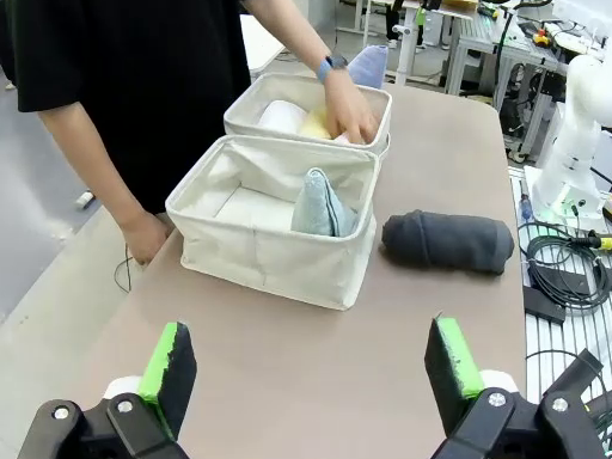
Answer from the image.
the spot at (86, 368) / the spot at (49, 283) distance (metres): 1.43
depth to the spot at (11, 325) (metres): 1.51
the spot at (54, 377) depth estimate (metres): 1.37
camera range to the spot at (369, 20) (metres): 3.88
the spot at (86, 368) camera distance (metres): 0.52
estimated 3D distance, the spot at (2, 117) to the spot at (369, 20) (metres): 3.46
